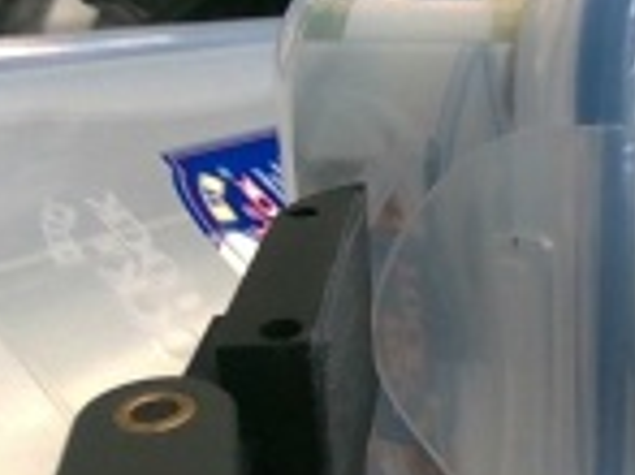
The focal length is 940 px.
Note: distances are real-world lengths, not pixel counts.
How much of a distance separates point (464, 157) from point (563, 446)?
4.3 centimetres

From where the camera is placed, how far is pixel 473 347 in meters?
0.137

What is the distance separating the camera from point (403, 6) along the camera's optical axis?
13.7cm

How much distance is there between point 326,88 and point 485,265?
0.040 meters

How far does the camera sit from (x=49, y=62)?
19.2cm

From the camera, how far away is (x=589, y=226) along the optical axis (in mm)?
114

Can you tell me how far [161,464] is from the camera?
0.071 m

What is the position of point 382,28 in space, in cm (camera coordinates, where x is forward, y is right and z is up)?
(13.9, 1.0, 3.0)

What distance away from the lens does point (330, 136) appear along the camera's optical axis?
15.1 cm

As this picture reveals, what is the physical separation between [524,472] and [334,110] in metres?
0.063

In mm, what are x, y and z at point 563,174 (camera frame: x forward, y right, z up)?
(114, 31, 8)

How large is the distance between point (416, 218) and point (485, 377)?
0.026 metres

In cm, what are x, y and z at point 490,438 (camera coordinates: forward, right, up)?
(14.0, 2.6, -3.1)

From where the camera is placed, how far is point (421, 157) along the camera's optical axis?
136 mm

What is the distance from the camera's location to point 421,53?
0.435ft

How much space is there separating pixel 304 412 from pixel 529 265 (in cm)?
5.0

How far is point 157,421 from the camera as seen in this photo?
7.9 cm
